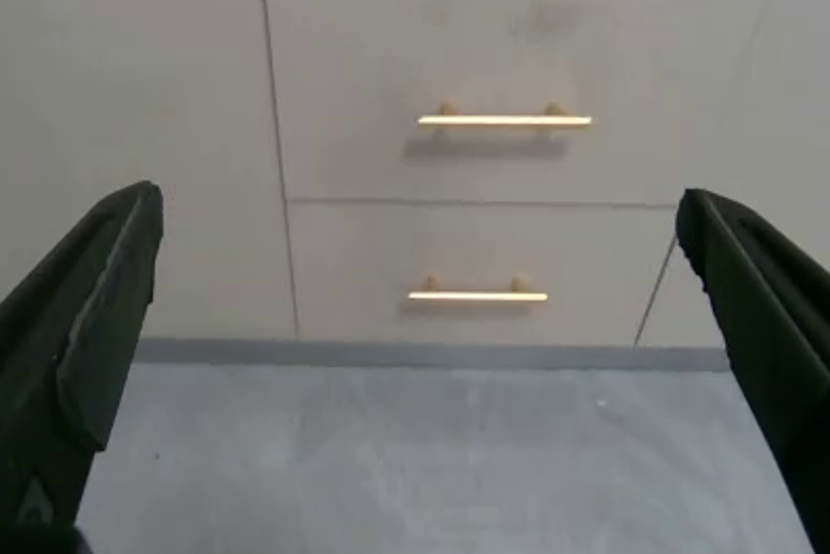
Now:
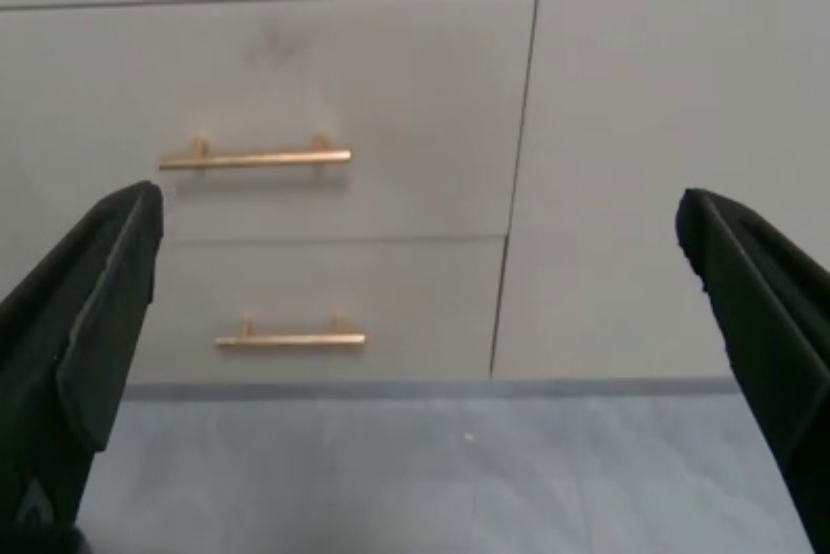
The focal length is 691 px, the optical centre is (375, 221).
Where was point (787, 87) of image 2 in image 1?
out of view
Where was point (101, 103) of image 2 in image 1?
[374, 68]
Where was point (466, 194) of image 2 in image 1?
[662, 164]
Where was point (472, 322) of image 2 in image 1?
[632, 289]
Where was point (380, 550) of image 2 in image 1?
[540, 501]
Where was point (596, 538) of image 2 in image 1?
[735, 492]
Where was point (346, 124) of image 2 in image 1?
[581, 97]
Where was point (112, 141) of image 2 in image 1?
[370, 104]
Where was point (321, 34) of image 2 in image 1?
[582, 14]
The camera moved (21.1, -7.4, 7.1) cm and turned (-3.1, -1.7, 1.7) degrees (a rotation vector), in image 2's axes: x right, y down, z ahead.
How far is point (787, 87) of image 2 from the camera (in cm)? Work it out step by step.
Match in image 1: out of view, so can't triangulate
Depth ≈ 49.3 cm
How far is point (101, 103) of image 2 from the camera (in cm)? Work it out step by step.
Match in image 1: (374, 68)
Lens distortion: small
Without the rotation = (374, 68) rotated by (3.1, 1.7, -1.7) degrees = (389, 28)
Shift in x = 389 − 101 = 288 px
Pixels from centre = 389 − 375 = 14 px
Depth = (focal length × move right − pixels from centre × move ahead) / shift = (691 × 21.1 − 14 × 7.1) / 288 = (14580.1 − 99.4) / 288 = 14480.7 / 288 = 50.3 cm
